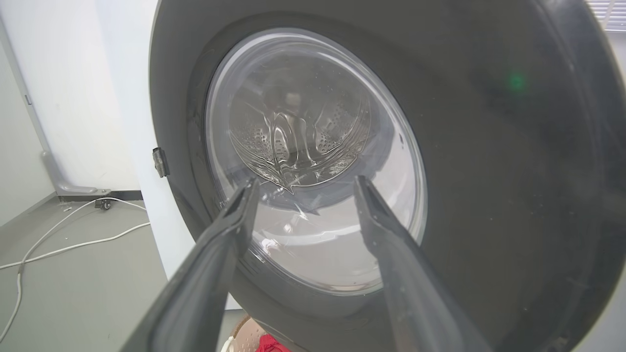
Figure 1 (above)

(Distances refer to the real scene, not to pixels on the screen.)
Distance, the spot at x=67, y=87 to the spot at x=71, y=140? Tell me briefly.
The spot at x=67, y=87 and the spot at x=71, y=140 are 0.220m apart.
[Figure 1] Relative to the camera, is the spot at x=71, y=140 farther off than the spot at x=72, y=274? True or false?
true
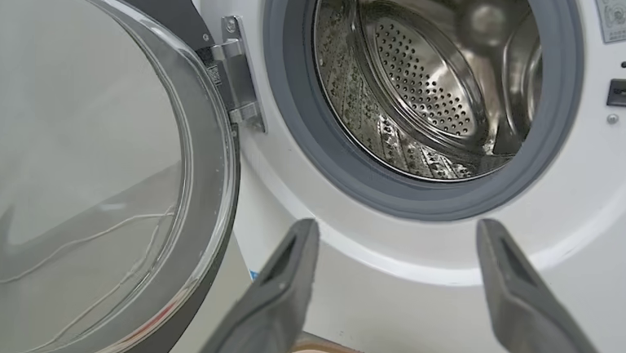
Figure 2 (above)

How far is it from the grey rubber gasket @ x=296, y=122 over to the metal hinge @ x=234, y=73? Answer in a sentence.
A string stretched from the grey rubber gasket @ x=296, y=122 to the metal hinge @ x=234, y=73 would measure 0.091m.
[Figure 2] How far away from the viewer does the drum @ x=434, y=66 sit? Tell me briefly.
Along the camera's viewing axis, the drum @ x=434, y=66 is 0.767m out.
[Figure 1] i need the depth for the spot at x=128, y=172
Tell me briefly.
The spot at x=128, y=172 lies at roughly 1.019m from the camera.
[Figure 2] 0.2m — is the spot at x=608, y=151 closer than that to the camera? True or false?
false
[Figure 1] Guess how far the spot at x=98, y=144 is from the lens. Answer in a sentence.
The distance from the camera to the spot at x=98, y=144 is 0.951m.
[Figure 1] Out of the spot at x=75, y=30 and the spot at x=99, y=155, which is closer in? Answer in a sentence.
In the comparison between the spot at x=75, y=30 and the spot at x=99, y=155, the closer to the camera is the spot at x=75, y=30.
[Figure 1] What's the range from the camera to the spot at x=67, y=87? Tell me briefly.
The depth of the spot at x=67, y=87 is 0.840m.
